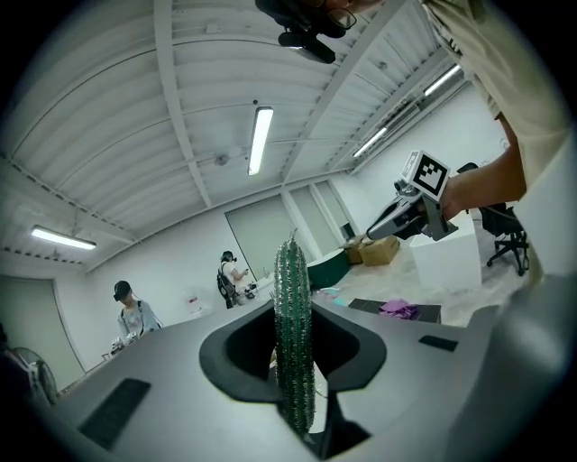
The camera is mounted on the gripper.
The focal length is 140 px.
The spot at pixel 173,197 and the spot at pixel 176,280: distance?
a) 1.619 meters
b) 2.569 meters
a)
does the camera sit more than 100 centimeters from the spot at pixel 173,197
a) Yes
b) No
a)
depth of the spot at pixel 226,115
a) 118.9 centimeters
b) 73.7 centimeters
a)
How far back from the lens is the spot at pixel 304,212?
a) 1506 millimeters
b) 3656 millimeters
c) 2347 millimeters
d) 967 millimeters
b)
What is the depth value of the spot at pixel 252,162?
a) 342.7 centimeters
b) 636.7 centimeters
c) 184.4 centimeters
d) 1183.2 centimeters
c)
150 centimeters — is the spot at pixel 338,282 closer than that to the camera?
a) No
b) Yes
a)
